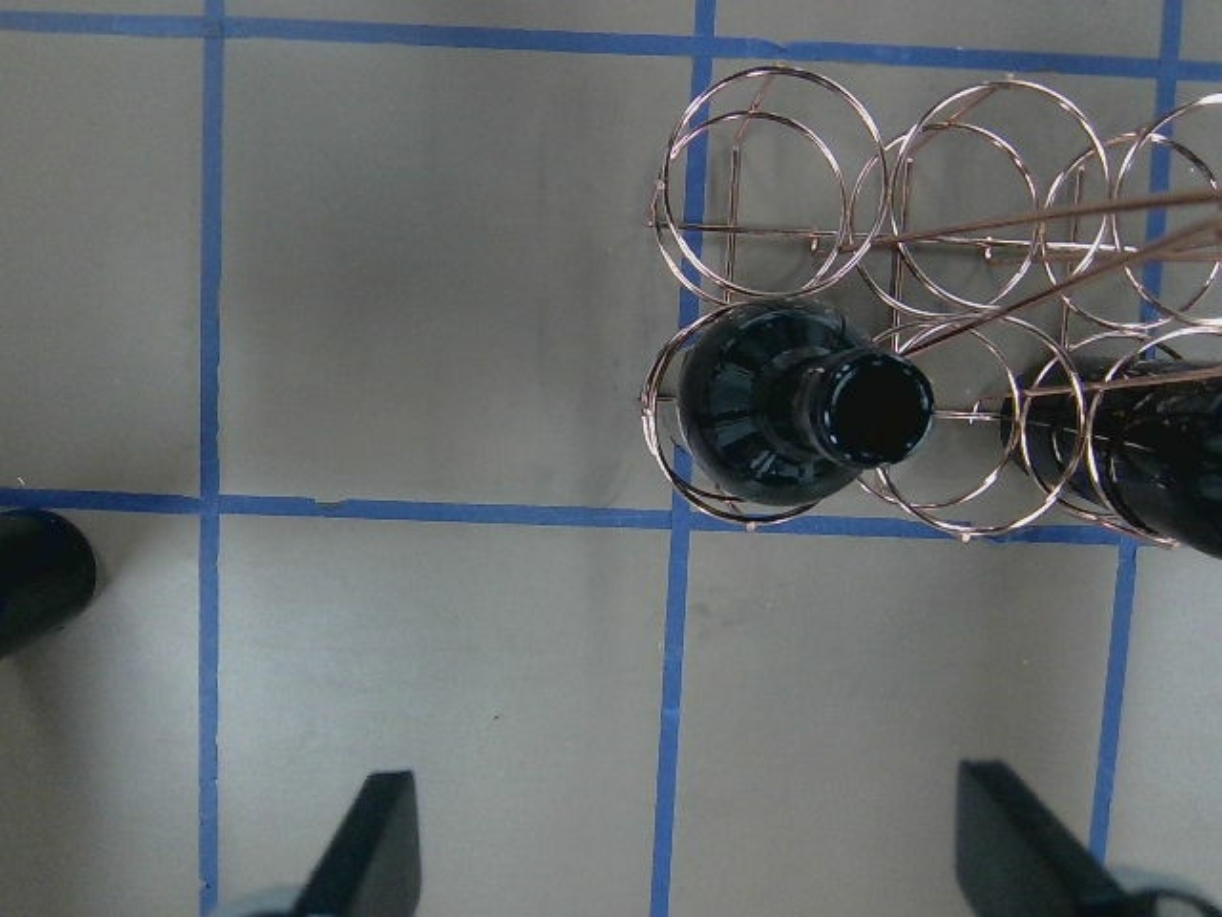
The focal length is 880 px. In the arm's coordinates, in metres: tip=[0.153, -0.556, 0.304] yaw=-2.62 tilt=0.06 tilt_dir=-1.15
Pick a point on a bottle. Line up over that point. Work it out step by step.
Bottle: at (795, 405)
Spot straight below the gripper: (637, 550)
Gap right in the picture ≈ 0.037 m
Gap up in the picture ≈ 0.070 m
Picture right, in the arm's axes = (cos(yaw), sin(yaw)) = (cos(-2.62), sin(-2.62)) = (-0.867, -0.498)
Picture up, in the arm's axes = (-sin(yaw), cos(yaw)) = (0.498, -0.867)
Move = gap right × picture right + gap up × picture up = 0.037 × (-0.867, -0.498) + 0.070 × (0.498, -0.867) = (0.003, -0.079) m
New position = tip + move = (0.153, -0.556) + (0.003, -0.079) = (0.156, -0.635) m
Length of the move = √(0.003² + (-0.079)²) = 0.079 m
Lined up before the move (within 0.02 m)? 0.079 ≥ 0.02, so no
